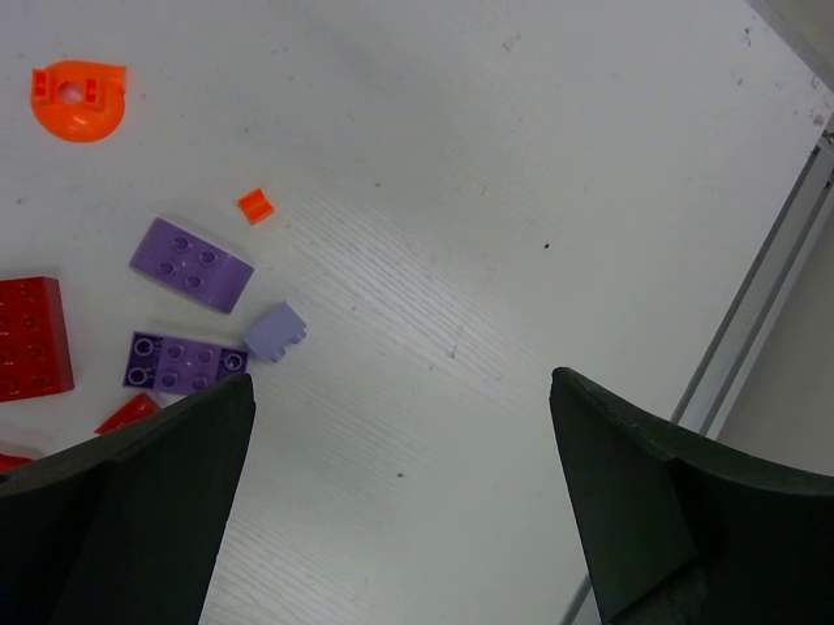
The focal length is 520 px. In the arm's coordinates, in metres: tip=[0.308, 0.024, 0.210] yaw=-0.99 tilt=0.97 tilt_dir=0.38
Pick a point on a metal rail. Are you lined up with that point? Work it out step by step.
Metal rail: at (769, 287)
Spot straight below the gripper: (331, 367)
Offset right in the image ≈ 0.381 m
Offset up in the image ≈ 0.061 m
Image right, in the arm's axes = (cos(yaw), sin(yaw)) = (cos(-0.99), sin(-0.99)) = (0.549, -0.836)
Image up, in the arm's axes = (-sin(yaw), cos(yaw)) = (0.836, 0.549)
Move = offset right × image right + offset up × image up = 0.381 × (0.549, -0.836) + 0.061 × (0.836, 0.549) = (0.260, -0.285) m
Target = tip + move = (0.308, 0.024) + (0.260, -0.285) = (0.568, -0.261) m
Length of the move = √(0.260² + (-0.285)²) = 0.386 m
Lined up (within 0.02 m)? 0.386 ≥ 0.02, so no
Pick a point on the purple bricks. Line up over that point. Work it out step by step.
Purple bricks: at (192, 264)
Spot straight below the gripper: (331, 367)
Offset right in the image ≈ -0.081 m
Offset up in the image ≈ 0.059 m
Image right, in the arm's axes = (cos(yaw), sin(yaw)) = (cos(-0.99), sin(-0.99)) = (0.549, -0.836)
Image up, in the arm's axes = (-sin(yaw), cos(yaw)) = (0.836, 0.549)
Move = offset right × image right + offset up × image up = -0.081 × (0.549, -0.836) + 0.059 × (0.836, 0.549) = (0.005, 0.100) m
Target = tip + move = (0.308, 0.024) + (0.005, 0.100) = (0.313, 0.124) m
Length of the move = √(0.005² + 0.100²) = 0.100 m
Already lined up (within 0.02 m)? 0.100 ≥ 0.02, so no
